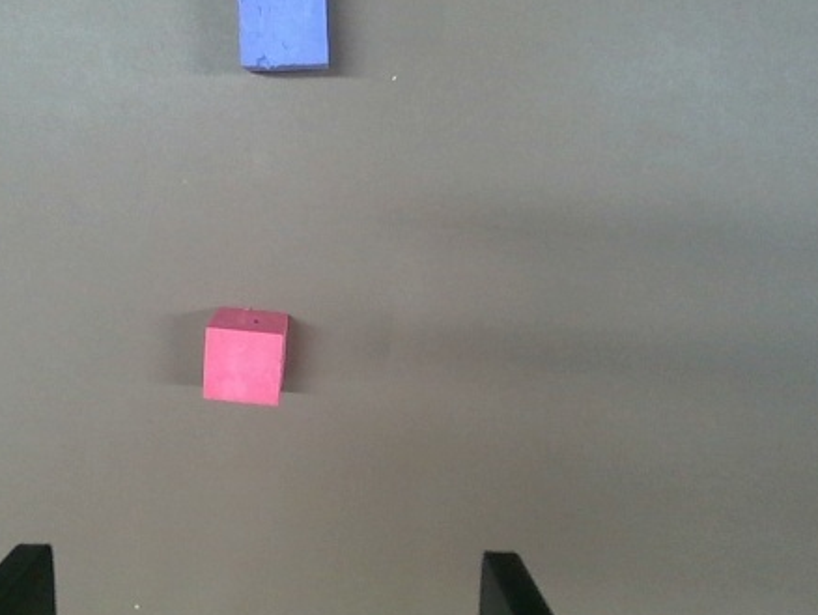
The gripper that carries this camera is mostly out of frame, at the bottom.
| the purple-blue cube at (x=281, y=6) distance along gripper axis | 352 mm |
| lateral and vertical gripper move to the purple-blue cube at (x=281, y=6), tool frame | left by 13 mm, up by 245 mm |
